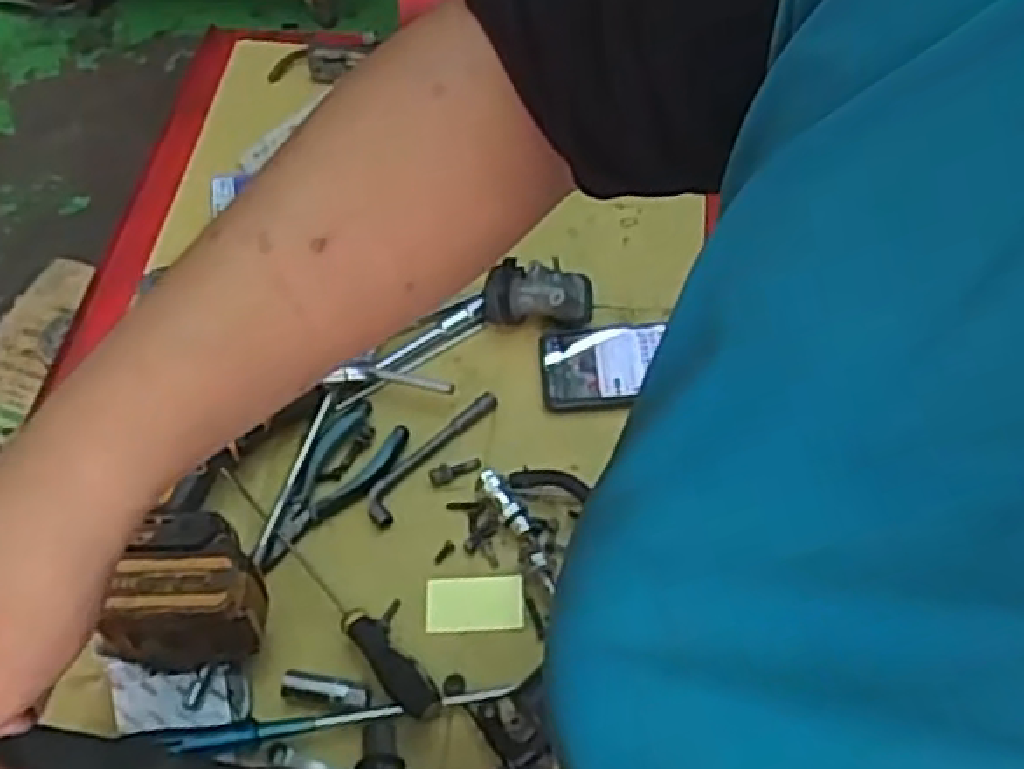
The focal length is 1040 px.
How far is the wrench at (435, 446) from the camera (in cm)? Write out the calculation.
Edge pixels: (488, 392), (371, 521)
True size parallel to the image plane ≈ 14.3 cm
Size in the image = sqrt((488 - 371)^2 + (521 - 392)^2) = 174 px
Distance = focal length * true size / size in the image = 1040 * 14.3 / 174 = 85.5 cm
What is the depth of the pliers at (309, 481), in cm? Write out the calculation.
Edge pixels: (257, 566), (406, 427)
True size parallel to the image plane ≈ 16.4 cm
Size in the image = sqrt((406 - 257)^2 + (566 - 427)^2) = 204 px
Distance = focal length * true size / size in the image = 1040 * 16.4 / 204 = 83.6 cm
